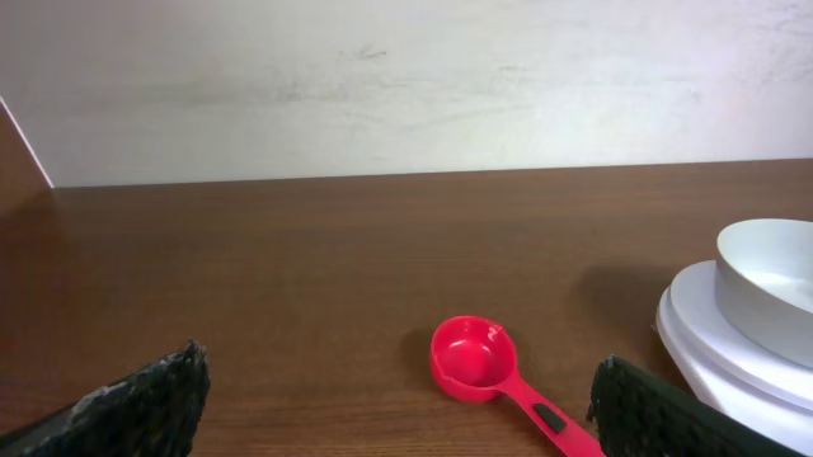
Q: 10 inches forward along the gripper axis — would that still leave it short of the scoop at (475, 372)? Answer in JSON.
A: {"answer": false}
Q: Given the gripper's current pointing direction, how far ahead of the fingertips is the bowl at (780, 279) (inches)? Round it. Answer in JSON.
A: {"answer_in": 7}
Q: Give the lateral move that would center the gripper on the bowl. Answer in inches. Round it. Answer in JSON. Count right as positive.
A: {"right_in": 11}
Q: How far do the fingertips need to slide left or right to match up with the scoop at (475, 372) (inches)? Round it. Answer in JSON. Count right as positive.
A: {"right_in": 2}
